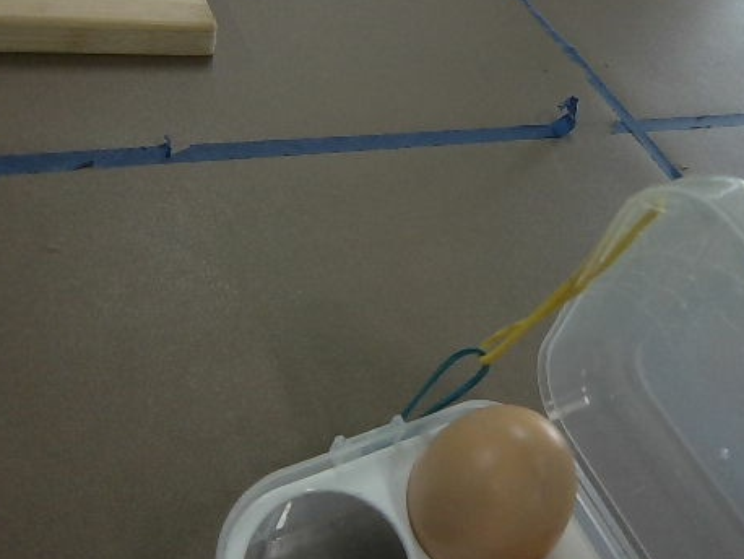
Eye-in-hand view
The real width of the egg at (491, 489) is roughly 4.6 cm.
